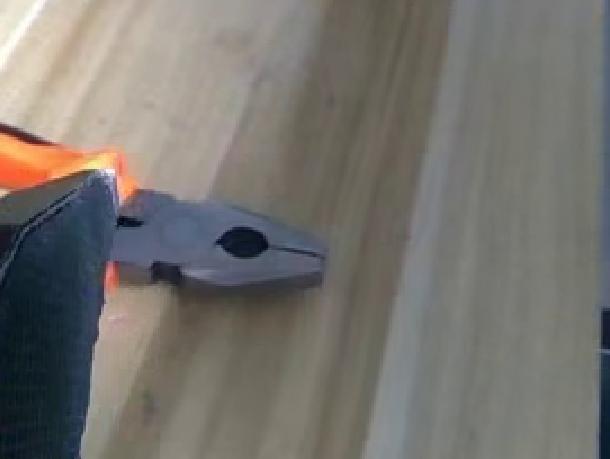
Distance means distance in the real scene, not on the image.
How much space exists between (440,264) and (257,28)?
0.358ft

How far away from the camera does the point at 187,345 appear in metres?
0.224

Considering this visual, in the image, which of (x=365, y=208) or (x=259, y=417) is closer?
(x=259, y=417)

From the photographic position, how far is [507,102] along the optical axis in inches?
11.09

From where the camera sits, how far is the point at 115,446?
0.208m

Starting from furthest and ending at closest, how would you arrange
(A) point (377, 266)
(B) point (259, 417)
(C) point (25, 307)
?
1. (A) point (377, 266)
2. (B) point (259, 417)
3. (C) point (25, 307)

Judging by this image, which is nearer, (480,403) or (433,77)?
(480,403)

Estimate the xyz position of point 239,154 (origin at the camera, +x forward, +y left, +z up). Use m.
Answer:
(0.263, 0.020, 0.023)

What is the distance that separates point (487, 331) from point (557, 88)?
0.099 metres

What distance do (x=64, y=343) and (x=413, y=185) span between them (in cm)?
17.9

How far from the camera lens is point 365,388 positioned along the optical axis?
0.717 feet

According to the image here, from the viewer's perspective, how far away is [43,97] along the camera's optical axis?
272 mm

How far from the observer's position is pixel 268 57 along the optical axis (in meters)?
0.289

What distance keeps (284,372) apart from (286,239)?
0.033m

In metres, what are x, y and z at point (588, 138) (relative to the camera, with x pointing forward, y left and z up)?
(0.273, -0.087, 0.028)

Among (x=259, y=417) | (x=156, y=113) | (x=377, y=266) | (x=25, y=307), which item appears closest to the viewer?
(x=25, y=307)

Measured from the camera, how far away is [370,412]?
0.215m

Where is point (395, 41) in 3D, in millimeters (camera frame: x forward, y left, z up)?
(297, -30, 64)

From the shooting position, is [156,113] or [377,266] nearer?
[377,266]

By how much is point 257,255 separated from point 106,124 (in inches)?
2.86

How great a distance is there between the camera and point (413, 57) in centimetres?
29.2

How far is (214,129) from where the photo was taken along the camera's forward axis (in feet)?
0.879

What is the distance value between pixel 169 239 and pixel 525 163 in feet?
0.360
